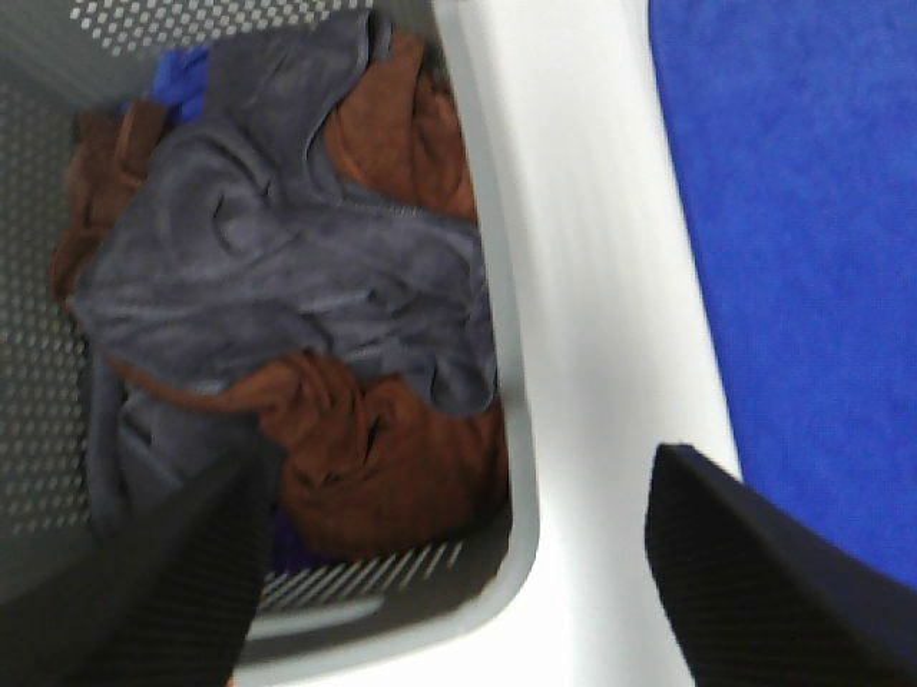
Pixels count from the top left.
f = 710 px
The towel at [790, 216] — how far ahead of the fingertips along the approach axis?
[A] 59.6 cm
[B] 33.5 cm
B
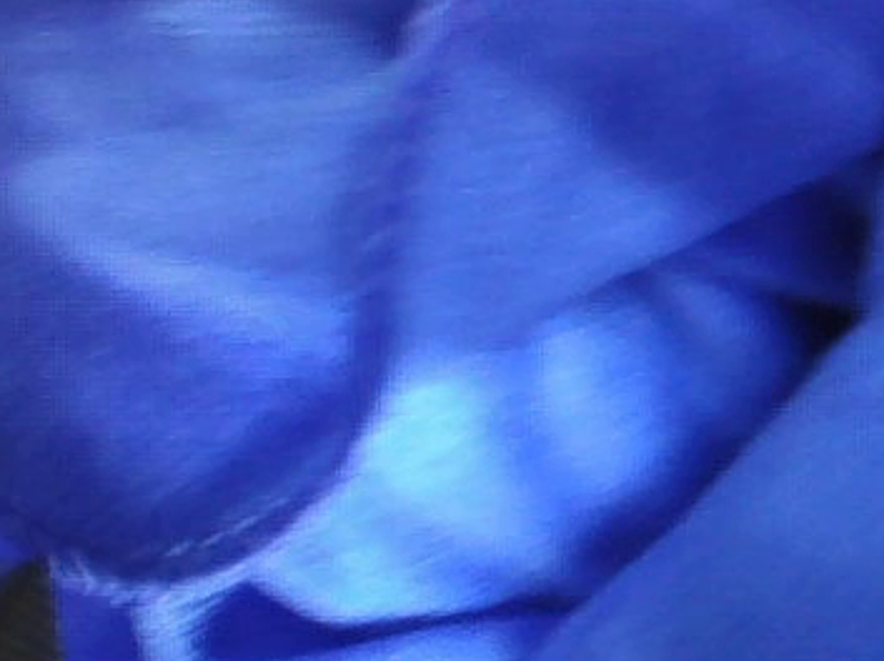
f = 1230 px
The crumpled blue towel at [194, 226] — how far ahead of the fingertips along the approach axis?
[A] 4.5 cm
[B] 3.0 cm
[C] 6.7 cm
B
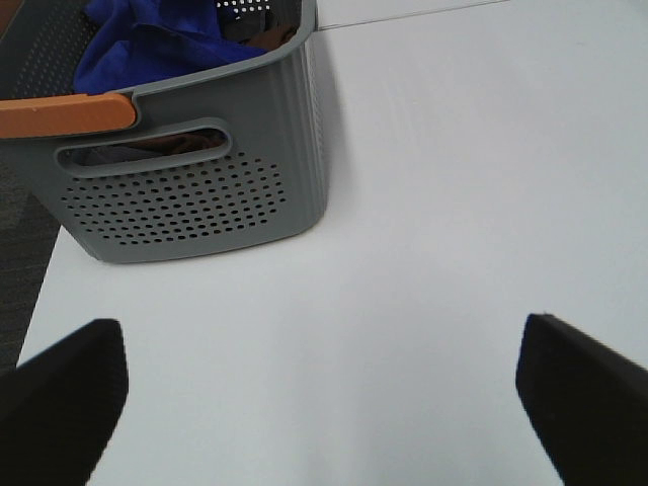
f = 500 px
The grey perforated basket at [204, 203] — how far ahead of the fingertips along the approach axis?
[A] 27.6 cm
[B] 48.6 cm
A
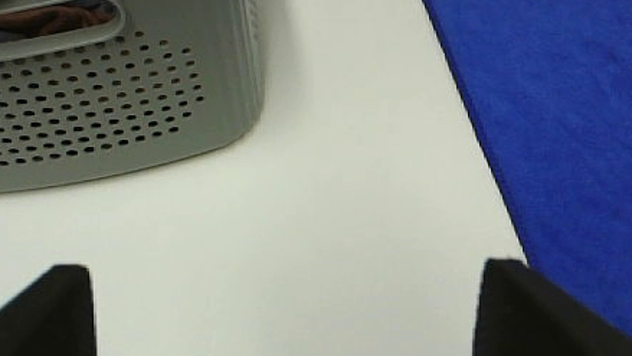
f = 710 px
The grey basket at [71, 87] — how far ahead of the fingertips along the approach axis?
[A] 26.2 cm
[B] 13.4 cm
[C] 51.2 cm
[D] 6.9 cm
A
